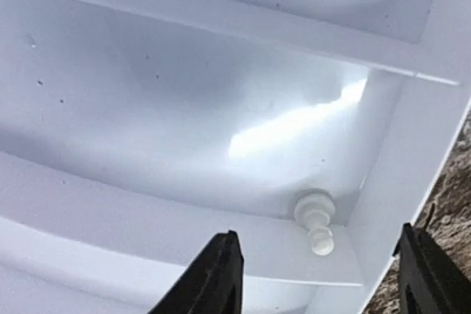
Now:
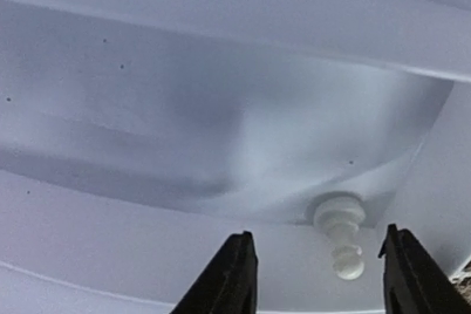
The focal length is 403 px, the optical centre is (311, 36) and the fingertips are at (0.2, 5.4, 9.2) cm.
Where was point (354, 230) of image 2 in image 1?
[326, 219]
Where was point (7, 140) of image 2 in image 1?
[52, 138]
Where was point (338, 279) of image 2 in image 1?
[315, 256]
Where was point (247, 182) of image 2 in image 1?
[241, 176]
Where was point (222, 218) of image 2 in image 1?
[219, 210]
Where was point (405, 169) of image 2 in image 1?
[366, 172]
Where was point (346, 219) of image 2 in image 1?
[320, 209]
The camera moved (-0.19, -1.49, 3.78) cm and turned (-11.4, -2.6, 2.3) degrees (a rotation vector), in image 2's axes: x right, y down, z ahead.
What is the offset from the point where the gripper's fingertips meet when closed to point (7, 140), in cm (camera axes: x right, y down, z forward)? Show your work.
Match in image 1: (52, 138)
Lens distortion: noticeable, but triangulation still works here
With the camera's turn undone = (52, 138) rotated by (11.4, 2.6, -2.3) degrees = (87, 63)
Disparity in x = 87 - 7 = 80 px
Pixels from centre = 87 - 311 = -224 px
Depth = (focal length * move right - pixels from centre * move ahead) / disparity = (403 * (-0.19) - (-224) * 3.78) / 80 = (-76.57 - (-846.72)) / 80 = 770.15 / 80 = 9.6 cm
Right of the camera ≈ -9.3 cm
Down from the camera ≈ 3.2 cm
Offset = (right, down, depth) - fingertips = (-9.3, 3.2, 9.6) - (0.2, 5.4, 9.2) = (-9.5, -2.2, 0.4) cm
Would the fingertips close on that exact spot? no
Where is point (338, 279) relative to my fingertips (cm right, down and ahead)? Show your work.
Match in image 1: (315, 256)
Lens distortion: noticeable, but triangulation still works here
With the camera's turn undone = (315, 256) rotated by (11.4, 2.6, -2.3) degrees = (339, 161)
Disparity in y = 161 - 279 = -118 px
Pixels from centre = 161 - 36 = 125 px
Depth = (focal length * move down - pixels from centre * move ahead) / disparity = (403 * (-1.49) - 125 * 3.78) / (-118) = (-600.47 - 472.5) / (-118) = -1072.97 / (-118) = 9.1 cm
Right of the camera ≈ 0.7 cm
Down from the camera ≈ 6.2 cm
Offset = (right, down, depth) - fingertips = (0.7, 6.2, 9.1) - (0.2, 5.4, 9.2) = (0.5, 0.8, -0.1) cm
Would the fingertips close on that exact spot? yes
